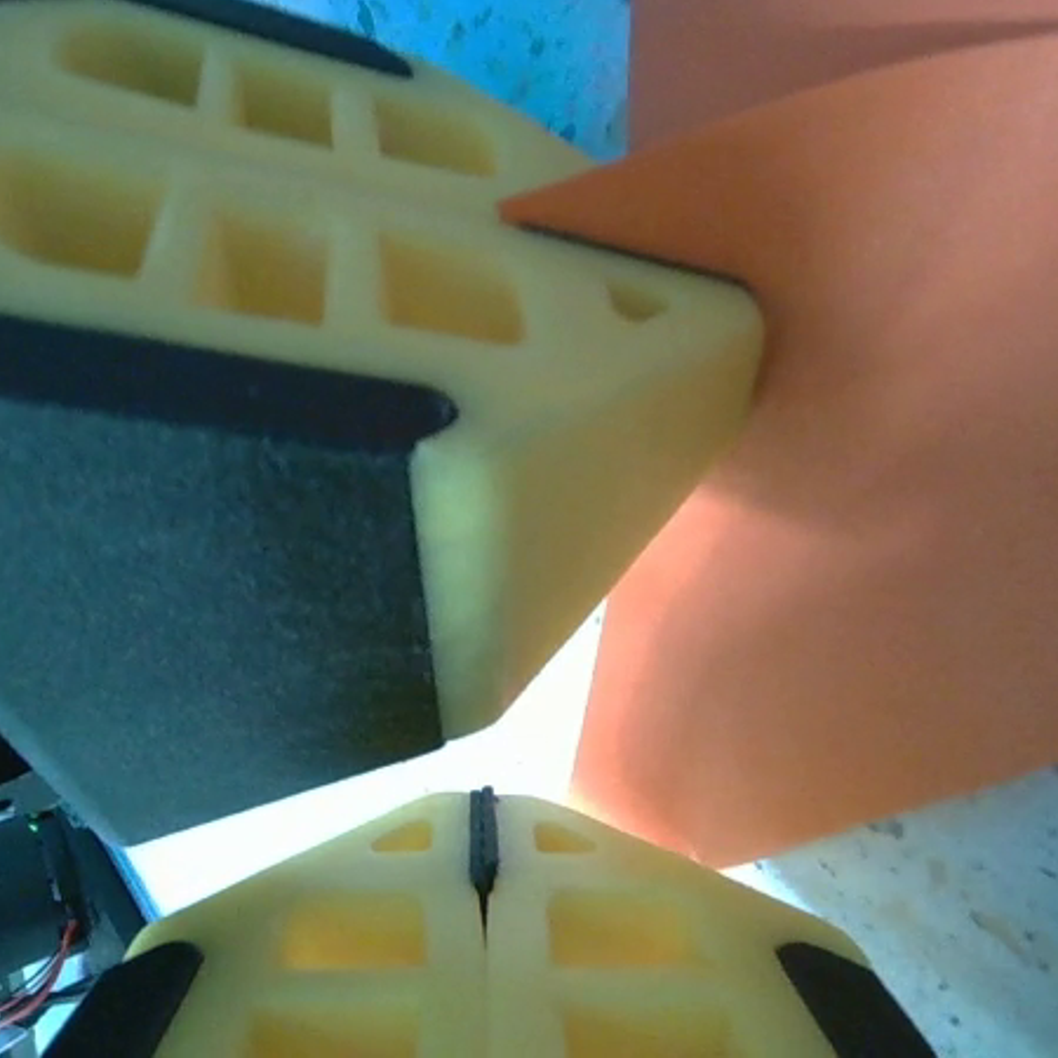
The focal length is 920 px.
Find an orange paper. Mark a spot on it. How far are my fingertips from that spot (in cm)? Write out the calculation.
Where the fingertips would meet: pixel (487, 845), depth ~ 9.3 cm
Orange paper: pixel (943, 581), depth ~ 7.2 cm
Ahead = object depth - fingertip depth = 7.2 - 9.3 = -2.1 cm
Right of the fingertips ~ 3.6 cm
Down from the fingertips ~ -2.8 cm
Total distance = sqrt(ahead**2 + right**2 + down**2) = sqrt((-2.1)**2 + 3.6**2 + (-2.8)**2) = 5.0 cm
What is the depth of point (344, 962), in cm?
7.0
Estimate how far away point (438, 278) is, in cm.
6.4
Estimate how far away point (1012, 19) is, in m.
0.061
